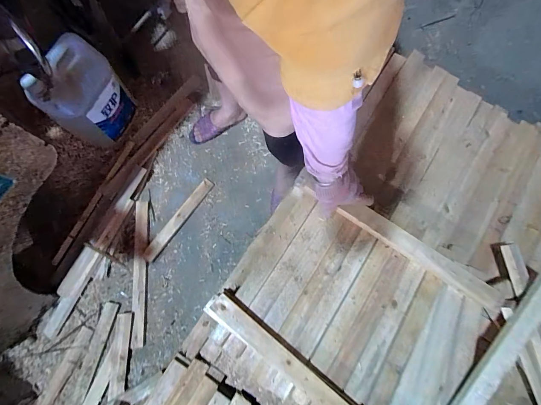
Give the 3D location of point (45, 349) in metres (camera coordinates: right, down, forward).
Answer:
(-0.716, 0.470, 0.937)

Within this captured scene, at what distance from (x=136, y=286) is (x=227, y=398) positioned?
504 mm

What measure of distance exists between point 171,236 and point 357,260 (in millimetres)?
654

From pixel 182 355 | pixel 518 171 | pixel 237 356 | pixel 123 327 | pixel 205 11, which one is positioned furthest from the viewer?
pixel 123 327

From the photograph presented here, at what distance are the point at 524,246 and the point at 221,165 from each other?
93.3 centimetres

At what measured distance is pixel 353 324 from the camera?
25.42 inches

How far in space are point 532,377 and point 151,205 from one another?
112.8 cm

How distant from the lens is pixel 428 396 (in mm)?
625

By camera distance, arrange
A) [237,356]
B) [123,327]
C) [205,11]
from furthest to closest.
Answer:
1. [123,327]
2. [237,356]
3. [205,11]

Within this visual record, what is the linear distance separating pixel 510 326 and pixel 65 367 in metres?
1.202

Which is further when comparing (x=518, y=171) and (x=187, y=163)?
(x=187, y=163)

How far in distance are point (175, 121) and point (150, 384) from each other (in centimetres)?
90.1

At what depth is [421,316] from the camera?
26.28 inches

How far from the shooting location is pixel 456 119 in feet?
2.740

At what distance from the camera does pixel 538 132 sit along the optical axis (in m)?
0.839

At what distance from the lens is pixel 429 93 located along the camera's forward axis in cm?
87.1

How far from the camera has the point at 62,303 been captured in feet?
3.123

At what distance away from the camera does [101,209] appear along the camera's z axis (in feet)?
3.317

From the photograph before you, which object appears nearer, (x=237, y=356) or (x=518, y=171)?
(x=237, y=356)

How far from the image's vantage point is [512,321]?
0.606 m

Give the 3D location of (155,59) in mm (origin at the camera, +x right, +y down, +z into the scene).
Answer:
(-475, -593, 1218)

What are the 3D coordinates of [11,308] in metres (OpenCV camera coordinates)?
(-0.730, 0.299, 0.831)
